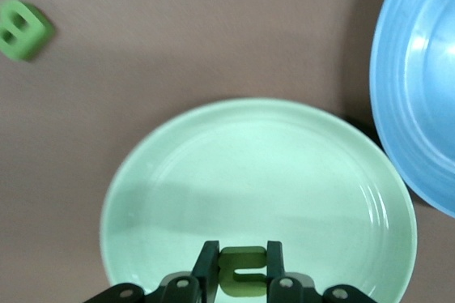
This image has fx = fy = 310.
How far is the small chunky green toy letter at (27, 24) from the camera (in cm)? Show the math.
True span ~ 3.2 cm
Opposite edges: (27, 4), (27, 59)
Apparent span = 59 - 4 = 55 px
Depth = focal length * true span / apparent span = 310 * 3.2 / 55 = 18.0 cm
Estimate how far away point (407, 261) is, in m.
0.197
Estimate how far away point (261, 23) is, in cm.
18.5
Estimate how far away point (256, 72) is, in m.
0.193
